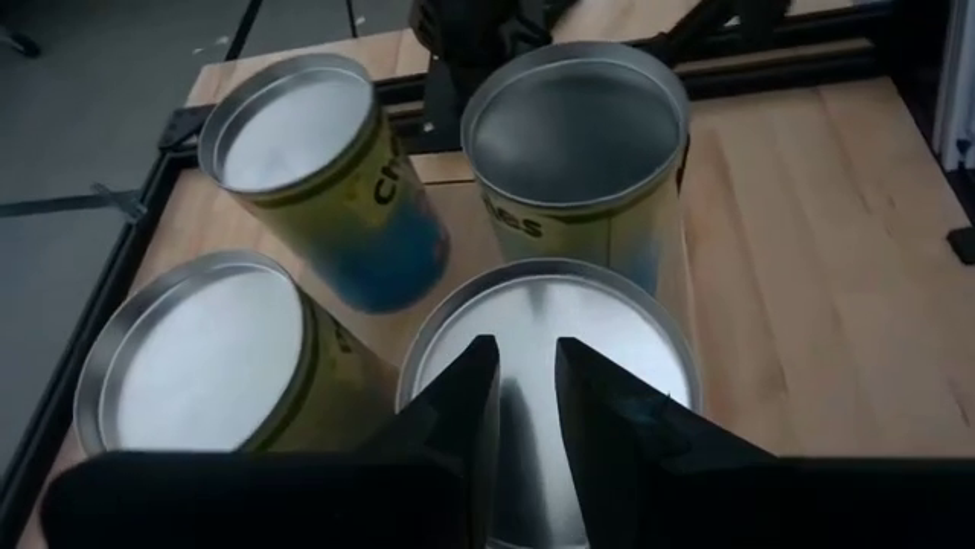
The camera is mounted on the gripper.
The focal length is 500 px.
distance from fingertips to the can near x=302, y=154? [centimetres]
approximately 11.3 centimetres
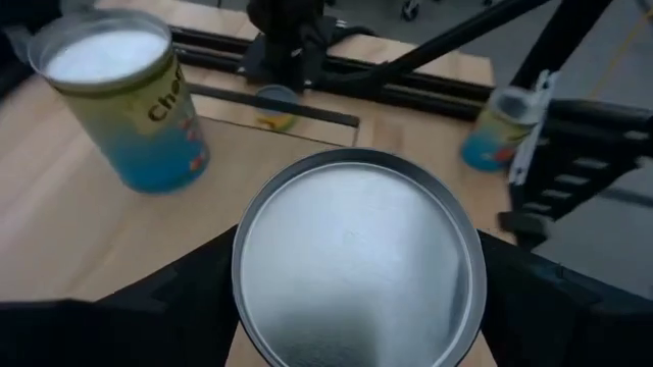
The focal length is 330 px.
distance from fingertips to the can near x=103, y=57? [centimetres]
approximately 17.0 centimetres
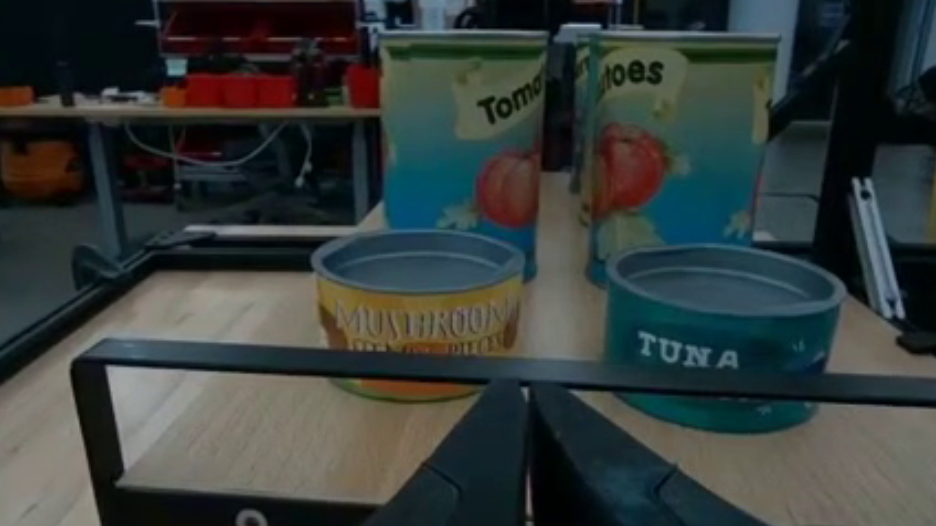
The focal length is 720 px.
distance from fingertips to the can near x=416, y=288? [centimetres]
approximately 10.8 centimetres
